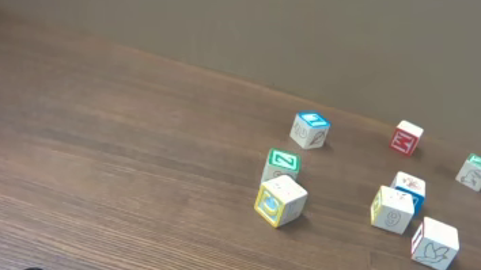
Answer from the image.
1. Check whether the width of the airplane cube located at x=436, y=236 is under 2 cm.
No
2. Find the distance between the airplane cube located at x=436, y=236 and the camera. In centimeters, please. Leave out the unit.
37
